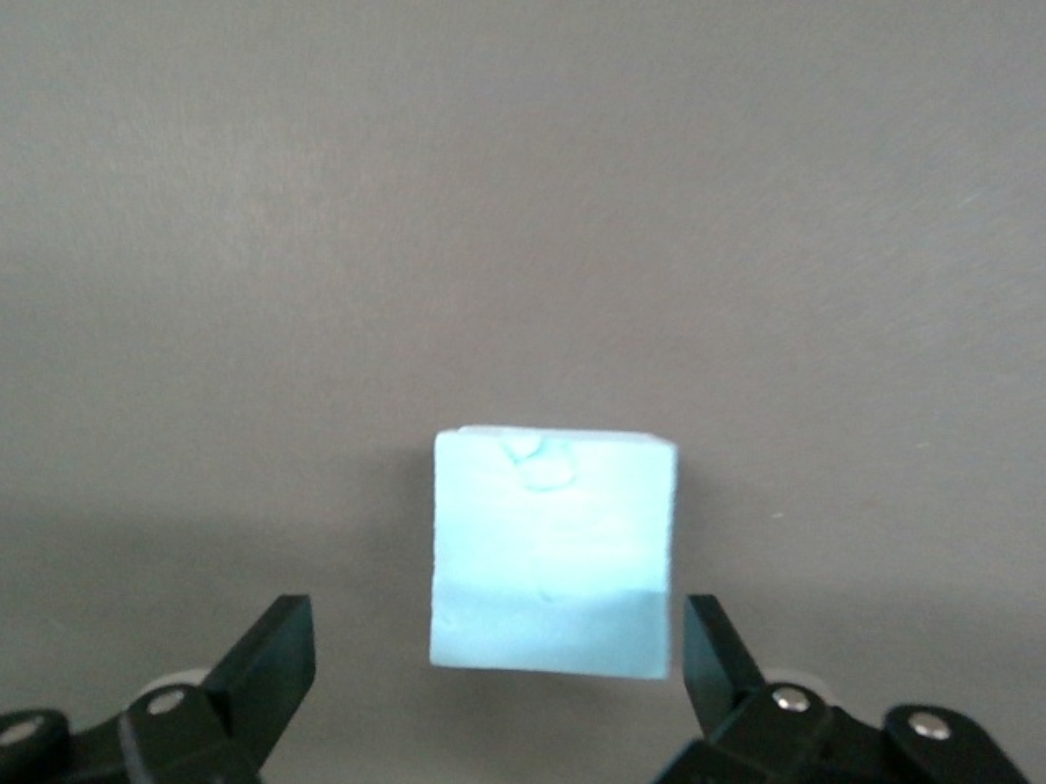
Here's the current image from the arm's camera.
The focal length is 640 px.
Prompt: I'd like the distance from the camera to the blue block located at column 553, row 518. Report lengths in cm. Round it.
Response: About 16 cm.

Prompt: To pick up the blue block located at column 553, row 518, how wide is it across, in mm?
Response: Approximately 58 mm.

